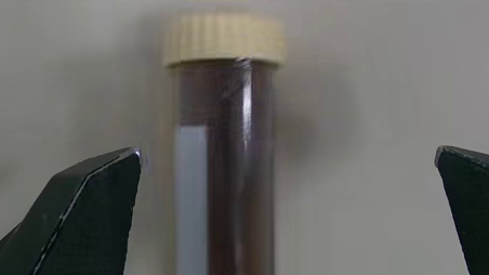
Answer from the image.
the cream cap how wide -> ~0.013 m
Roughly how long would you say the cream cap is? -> ~0.034 m
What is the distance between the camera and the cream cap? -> ~0.114 m
